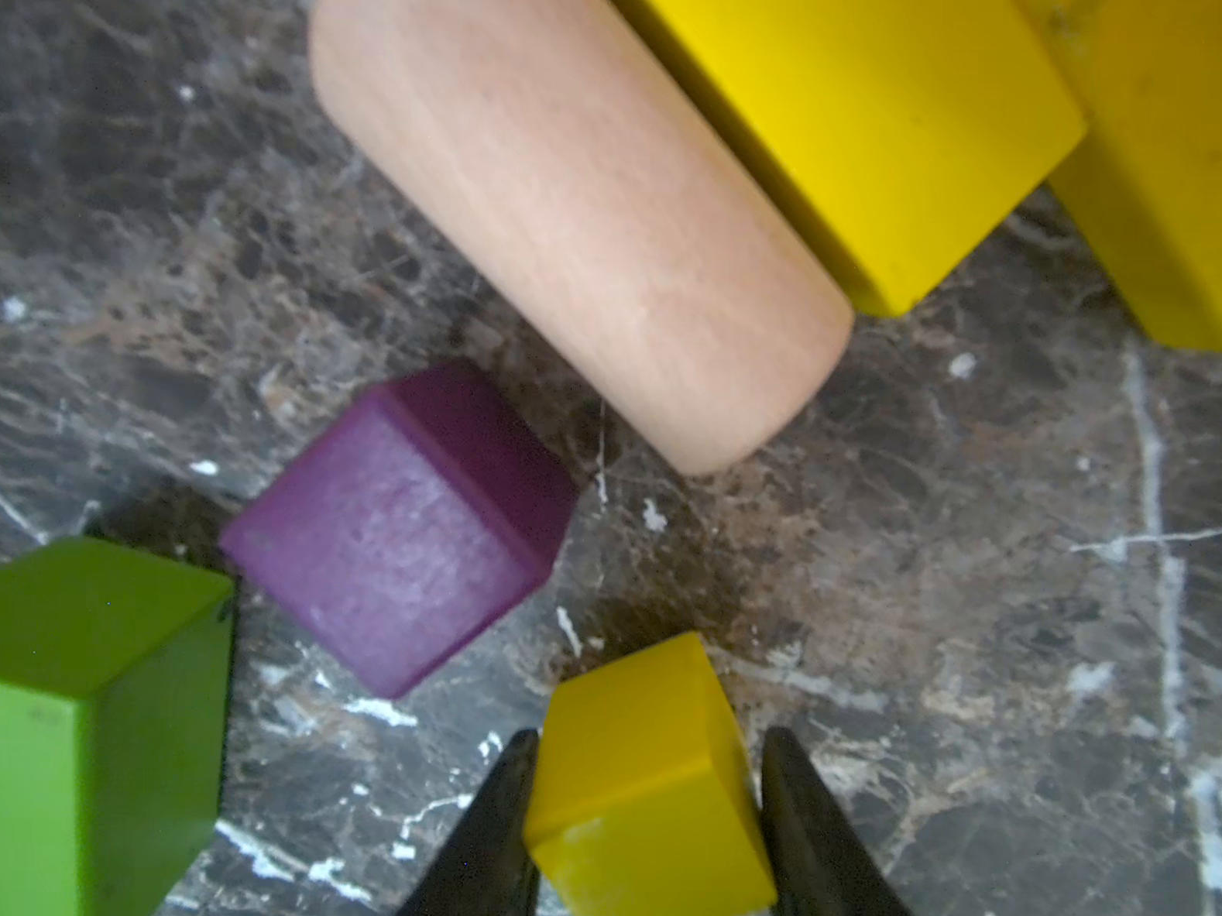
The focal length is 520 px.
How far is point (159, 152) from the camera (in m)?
0.077
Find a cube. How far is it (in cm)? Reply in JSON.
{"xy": [400, 536], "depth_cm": 6.1}
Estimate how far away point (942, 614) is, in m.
0.100
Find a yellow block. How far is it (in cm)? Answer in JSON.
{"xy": [643, 837], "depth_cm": 7.5}
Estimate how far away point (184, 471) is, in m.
0.091
